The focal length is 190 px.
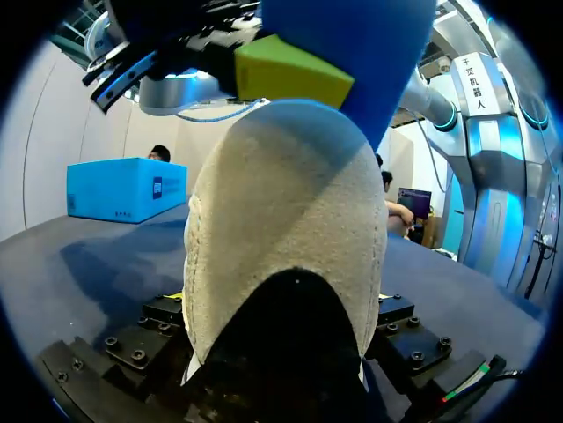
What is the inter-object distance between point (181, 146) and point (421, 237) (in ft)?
11.665

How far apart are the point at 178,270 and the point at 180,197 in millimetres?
500

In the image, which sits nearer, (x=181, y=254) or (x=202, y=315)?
(x=202, y=315)

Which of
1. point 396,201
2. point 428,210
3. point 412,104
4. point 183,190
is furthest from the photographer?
point 396,201

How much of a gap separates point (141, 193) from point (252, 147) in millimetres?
395

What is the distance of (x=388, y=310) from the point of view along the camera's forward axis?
2.78 inches

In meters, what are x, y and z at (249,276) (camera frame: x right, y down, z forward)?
(-0.009, 0.018, 0.053)

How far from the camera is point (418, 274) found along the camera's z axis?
207 millimetres

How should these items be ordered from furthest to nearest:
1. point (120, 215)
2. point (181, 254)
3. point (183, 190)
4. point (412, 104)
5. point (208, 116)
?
point (208, 116) → point (183, 190) → point (412, 104) → point (120, 215) → point (181, 254)

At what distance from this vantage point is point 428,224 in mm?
2027

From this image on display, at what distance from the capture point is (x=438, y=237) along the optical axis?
2102mm

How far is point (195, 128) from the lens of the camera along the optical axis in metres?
2.212

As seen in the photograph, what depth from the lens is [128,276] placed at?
5.49 inches

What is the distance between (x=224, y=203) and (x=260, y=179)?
0.013 metres

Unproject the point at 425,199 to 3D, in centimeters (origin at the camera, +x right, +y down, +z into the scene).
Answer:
(188.2, -20.7, 186.3)

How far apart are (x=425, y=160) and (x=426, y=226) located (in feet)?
3.825

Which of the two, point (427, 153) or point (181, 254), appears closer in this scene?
point (181, 254)

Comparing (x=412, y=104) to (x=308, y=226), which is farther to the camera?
(x=412, y=104)

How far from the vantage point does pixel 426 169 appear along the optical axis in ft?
7.569

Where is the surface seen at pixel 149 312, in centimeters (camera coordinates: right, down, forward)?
(-6.2, 4.6, 6.3)

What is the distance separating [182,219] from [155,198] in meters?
0.097

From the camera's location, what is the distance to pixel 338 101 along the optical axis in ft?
0.182

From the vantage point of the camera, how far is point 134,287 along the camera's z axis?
0.126 metres
